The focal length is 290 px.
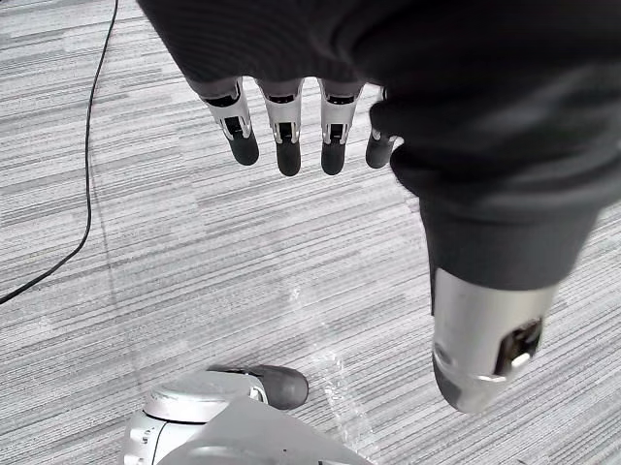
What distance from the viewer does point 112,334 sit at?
524 millimetres

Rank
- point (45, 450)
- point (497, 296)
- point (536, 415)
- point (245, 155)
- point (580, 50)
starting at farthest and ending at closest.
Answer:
point (536, 415) > point (45, 450) > point (245, 155) > point (497, 296) > point (580, 50)

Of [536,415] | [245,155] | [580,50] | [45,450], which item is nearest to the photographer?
[580,50]

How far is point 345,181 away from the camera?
2.314 feet

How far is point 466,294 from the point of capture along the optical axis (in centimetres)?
7.7

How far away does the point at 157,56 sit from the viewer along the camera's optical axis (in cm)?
76.0

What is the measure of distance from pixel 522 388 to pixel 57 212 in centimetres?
100.9

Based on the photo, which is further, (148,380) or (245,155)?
(148,380)

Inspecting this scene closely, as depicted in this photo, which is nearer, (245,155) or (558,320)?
(245,155)

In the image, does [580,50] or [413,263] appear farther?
[413,263]

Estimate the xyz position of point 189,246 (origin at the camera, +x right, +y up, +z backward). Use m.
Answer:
(-0.262, -0.011, -0.596)

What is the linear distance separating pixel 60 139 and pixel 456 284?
0.857 metres

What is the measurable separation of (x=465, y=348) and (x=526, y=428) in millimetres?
701

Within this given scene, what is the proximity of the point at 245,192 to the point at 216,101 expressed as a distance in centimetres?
54.6

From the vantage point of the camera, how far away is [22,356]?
49.3cm

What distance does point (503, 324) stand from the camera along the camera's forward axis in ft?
0.253

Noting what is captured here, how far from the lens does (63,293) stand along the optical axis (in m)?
0.535

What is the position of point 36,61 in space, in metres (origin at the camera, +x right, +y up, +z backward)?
(-0.689, 0.438, -0.700)

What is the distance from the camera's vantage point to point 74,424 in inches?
18.71

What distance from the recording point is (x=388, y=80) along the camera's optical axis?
61 mm

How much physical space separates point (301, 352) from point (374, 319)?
0.161 metres

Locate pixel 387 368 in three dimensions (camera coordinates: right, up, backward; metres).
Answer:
(0.134, -0.249, -0.574)

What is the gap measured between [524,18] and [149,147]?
2.505 feet
